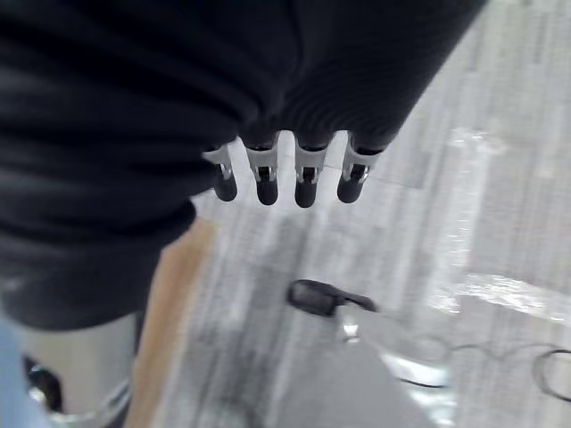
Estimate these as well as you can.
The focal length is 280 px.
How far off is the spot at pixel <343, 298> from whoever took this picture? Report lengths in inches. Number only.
21.7
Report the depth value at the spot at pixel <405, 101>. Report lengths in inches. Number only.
3.3
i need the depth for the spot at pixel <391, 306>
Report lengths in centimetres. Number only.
56.3
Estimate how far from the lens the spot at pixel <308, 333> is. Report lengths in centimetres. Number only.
57.2
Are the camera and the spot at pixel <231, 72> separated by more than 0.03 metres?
Yes.
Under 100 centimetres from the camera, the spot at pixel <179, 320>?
Yes.
